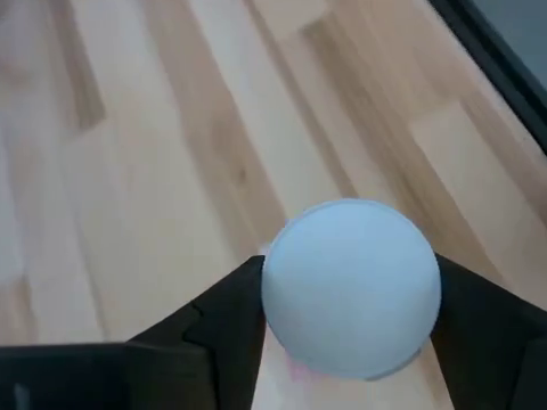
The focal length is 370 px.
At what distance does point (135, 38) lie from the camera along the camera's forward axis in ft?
0.953

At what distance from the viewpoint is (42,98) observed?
0.993 feet

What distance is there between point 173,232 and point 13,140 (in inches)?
6.52

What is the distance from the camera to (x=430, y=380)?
170 millimetres

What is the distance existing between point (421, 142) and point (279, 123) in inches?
3.40

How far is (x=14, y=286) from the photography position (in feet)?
0.858

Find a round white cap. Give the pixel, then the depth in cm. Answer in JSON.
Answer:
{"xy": [351, 302], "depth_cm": 8.4}

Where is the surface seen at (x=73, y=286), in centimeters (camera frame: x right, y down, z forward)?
(-12.7, 5.2, 24.7)

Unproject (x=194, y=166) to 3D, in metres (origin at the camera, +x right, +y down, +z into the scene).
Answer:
(-0.050, -0.024, 0.243)

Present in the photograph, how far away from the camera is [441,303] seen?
0.084 m

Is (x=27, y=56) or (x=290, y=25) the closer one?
(x=290, y=25)

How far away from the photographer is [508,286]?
169 mm

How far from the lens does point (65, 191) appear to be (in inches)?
10.64

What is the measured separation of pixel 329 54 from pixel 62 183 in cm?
20.6

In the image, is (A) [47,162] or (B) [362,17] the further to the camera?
(A) [47,162]

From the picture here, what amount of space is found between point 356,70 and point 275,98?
0.177ft

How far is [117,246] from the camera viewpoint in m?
0.245

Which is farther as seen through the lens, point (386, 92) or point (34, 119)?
point (34, 119)
